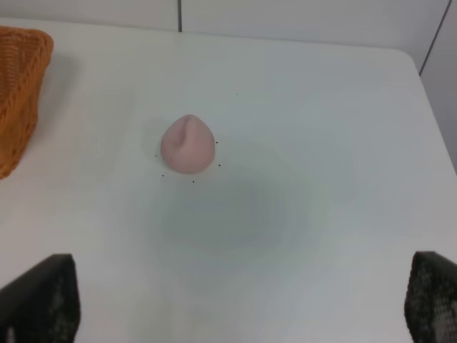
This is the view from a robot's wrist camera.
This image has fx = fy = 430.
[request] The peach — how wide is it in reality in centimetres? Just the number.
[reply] 6.4
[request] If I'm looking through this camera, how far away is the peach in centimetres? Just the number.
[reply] 47.9
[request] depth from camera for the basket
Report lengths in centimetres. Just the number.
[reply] 45.0
